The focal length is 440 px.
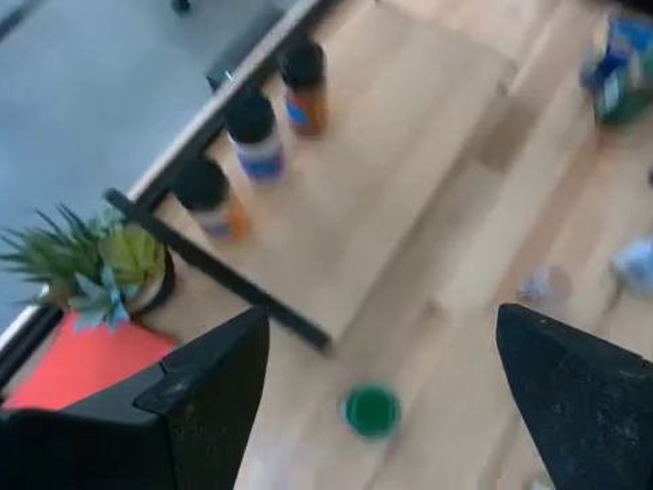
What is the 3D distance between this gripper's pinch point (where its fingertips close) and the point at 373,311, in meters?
0.371

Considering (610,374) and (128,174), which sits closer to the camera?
(610,374)

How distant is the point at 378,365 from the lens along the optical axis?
0.457 m

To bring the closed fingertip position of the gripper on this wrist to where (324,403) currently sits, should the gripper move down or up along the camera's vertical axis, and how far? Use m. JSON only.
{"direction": "down", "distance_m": 0.141}

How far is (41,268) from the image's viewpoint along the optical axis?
1.303ft

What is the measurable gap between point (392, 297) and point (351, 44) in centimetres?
30.8

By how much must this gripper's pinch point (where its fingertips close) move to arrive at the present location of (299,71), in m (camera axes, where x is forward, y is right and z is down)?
(0.288, -0.037, -0.176)

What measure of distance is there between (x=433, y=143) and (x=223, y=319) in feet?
0.984

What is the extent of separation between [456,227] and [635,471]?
0.455 m

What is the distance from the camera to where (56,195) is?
140.9cm

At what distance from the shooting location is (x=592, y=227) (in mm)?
495

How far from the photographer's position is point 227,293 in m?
0.487

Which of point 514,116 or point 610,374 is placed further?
point 514,116

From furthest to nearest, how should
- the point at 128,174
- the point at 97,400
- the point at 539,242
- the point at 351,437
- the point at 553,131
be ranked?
the point at 128,174 → the point at 553,131 → the point at 539,242 → the point at 351,437 → the point at 97,400

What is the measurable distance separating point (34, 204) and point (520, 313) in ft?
5.341

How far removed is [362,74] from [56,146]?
1.332 metres

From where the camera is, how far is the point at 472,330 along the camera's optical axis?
18.27 inches

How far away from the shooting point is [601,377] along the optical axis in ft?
0.221

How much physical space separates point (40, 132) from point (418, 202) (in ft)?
4.920

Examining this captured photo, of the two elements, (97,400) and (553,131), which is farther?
(553,131)

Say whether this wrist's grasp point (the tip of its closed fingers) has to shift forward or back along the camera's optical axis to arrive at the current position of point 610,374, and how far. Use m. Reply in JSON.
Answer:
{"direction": "back", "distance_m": 0.043}

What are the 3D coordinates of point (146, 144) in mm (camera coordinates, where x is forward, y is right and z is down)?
(1449, -585, -325)

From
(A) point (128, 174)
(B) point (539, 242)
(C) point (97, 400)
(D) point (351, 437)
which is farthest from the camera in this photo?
(A) point (128, 174)

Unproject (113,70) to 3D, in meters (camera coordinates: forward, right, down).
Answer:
(1.549, -0.740, -0.609)

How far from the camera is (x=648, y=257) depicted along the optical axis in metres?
0.423

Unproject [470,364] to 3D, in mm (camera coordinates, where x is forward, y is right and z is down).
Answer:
(453, 150, 124)

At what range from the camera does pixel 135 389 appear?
0.216 ft
